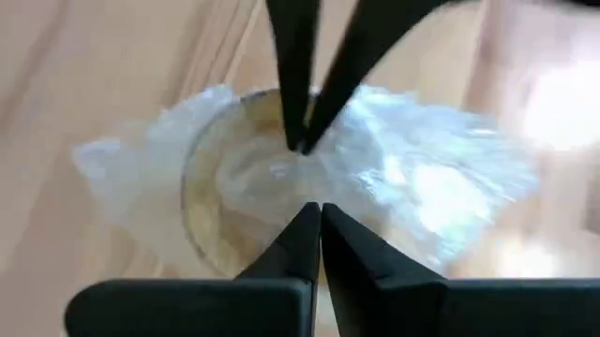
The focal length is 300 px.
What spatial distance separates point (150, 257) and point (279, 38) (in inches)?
6.39

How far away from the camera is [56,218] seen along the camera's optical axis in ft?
0.589

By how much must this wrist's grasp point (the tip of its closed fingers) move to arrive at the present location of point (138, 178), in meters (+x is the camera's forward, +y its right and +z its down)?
(0.066, -0.105, -0.014)

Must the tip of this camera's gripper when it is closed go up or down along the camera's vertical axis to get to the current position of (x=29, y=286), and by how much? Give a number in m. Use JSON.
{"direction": "down", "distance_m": 0.050}

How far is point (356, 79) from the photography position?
0.082 meters

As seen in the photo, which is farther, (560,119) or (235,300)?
(560,119)

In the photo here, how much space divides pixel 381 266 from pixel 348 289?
1.3 cm

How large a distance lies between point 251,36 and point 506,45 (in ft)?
0.617

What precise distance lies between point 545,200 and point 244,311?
0.271 m

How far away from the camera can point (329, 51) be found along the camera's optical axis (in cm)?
20.9

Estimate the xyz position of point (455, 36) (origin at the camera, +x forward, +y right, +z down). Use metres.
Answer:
(0.219, 0.112, -0.097)

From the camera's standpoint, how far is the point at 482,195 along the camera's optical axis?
8.38 inches

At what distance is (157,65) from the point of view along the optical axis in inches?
7.45

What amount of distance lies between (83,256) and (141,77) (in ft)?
0.375

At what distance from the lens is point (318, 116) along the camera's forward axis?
9.1 centimetres

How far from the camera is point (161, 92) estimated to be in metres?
0.189

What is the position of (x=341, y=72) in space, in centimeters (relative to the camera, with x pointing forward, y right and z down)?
(8.1, 1.1, -2.6)

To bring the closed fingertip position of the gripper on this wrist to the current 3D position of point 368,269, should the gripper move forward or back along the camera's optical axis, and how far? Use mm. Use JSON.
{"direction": "back", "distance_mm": 47}

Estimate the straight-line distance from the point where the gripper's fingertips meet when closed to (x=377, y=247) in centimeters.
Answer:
3.8

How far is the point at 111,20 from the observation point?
18.6cm

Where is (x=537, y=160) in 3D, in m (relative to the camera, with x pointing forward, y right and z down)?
(0.227, 0.179, -0.007)

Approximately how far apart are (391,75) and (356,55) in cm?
14.7

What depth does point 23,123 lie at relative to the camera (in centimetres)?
17.8

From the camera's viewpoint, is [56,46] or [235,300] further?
[56,46]
